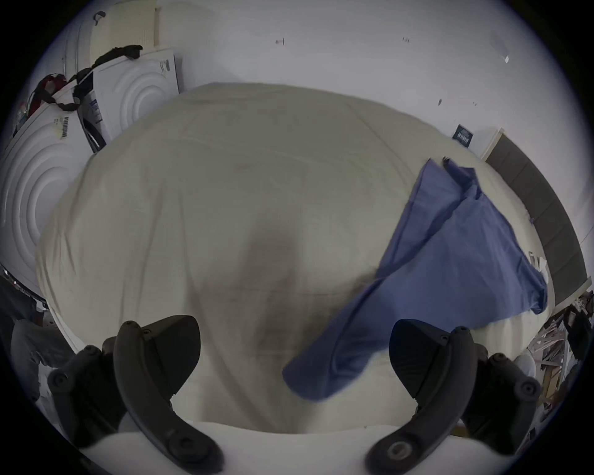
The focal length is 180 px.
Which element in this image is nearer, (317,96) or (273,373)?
(273,373)

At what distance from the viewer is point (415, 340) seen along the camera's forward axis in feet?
0.19

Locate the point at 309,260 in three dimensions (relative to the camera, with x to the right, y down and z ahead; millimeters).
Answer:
(10, 19, 148)

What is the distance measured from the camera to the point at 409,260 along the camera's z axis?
156 millimetres

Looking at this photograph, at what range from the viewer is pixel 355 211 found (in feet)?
0.61

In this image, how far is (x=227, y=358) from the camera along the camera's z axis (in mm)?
98

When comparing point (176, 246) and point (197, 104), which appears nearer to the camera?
point (176, 246)

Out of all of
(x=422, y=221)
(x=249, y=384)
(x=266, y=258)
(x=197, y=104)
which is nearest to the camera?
(x=249, y=384)

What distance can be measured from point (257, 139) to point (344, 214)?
195 mm

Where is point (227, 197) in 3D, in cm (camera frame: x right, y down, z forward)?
(-7.5, -4.5, 17.8)

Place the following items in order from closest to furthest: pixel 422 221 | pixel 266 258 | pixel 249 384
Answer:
pixel 249 384 < pixel 266 258 < pixel 422 221

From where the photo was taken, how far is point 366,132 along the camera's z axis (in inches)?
13.00

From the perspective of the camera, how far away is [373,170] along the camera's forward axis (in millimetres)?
238

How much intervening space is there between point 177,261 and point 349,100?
2.536 feet

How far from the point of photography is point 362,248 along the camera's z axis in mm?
159

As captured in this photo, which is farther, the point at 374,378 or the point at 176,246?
the point at 176,246

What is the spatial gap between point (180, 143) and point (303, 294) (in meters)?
0.32

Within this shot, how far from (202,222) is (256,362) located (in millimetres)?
134

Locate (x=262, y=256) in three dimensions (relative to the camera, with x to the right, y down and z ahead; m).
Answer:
(-0.029, 0.015, 0.145)

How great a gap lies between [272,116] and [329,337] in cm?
40.6

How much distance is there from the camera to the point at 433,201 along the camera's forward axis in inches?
8.55

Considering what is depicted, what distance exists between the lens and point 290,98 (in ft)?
1.44

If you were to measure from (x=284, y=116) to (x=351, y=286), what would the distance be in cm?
37.1
